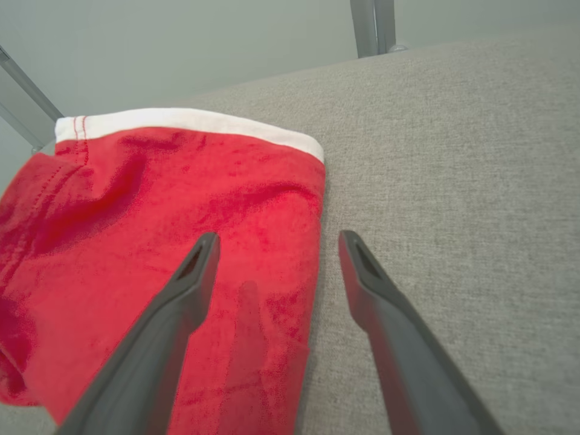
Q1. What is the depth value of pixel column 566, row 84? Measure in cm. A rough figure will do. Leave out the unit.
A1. 19

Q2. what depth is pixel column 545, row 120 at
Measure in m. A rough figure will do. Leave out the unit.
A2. 0.17

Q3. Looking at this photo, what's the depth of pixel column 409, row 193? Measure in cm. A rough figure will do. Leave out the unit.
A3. 17

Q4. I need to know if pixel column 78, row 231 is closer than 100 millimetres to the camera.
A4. no

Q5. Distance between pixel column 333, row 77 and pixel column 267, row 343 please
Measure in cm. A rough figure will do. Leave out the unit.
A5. 26

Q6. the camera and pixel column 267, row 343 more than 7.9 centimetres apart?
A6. yes

